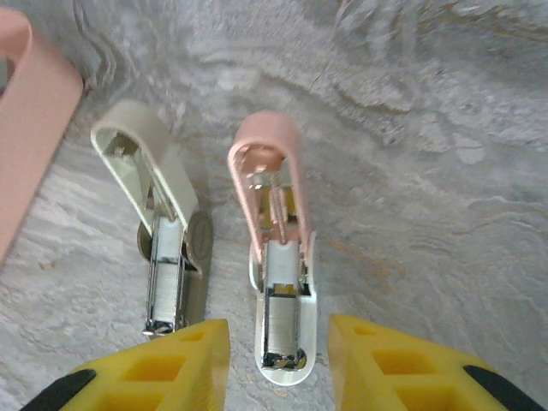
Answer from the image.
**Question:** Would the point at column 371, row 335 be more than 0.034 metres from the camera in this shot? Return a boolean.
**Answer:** true

